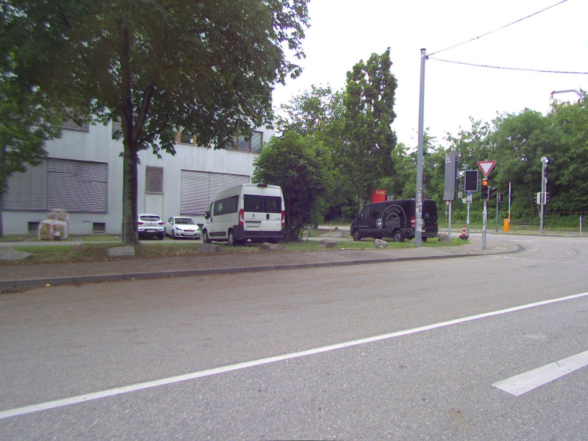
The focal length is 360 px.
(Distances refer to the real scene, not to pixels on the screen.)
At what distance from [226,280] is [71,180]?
21.8 metres

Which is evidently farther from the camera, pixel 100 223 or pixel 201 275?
pixel 100 223

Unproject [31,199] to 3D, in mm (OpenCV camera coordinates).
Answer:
(-17068, -1340, 24066)

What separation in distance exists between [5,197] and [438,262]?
25846 mm

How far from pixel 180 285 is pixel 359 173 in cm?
2128

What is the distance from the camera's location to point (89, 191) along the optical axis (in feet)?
84.2

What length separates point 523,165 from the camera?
126 ft

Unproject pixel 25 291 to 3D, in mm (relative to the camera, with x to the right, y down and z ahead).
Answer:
(-5174, 1318, 7134)

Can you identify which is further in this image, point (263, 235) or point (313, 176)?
point (313, 176)

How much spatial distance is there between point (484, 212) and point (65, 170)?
43.9 m

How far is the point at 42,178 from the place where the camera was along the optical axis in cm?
2435

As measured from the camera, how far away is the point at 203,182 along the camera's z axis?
29624 millimetres

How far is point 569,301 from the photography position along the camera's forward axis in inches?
256

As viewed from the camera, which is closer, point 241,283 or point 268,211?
point 241,283

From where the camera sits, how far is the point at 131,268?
9.16m

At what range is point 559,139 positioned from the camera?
1371 inches

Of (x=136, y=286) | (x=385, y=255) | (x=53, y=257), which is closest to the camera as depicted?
(x=136, y=286)

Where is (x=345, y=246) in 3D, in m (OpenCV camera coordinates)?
(2.15, 1.05, 15.04)

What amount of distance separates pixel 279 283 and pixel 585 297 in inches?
241

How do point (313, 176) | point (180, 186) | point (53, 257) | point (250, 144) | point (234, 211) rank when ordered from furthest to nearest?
point (250, 144) > point (180, 186) > point (313, 176) > point (234, 211) > point (53, 257)

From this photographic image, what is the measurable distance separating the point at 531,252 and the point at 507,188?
36499 millimetres

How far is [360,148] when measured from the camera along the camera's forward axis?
89.9 ft

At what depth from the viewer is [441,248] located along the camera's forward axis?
15.7m
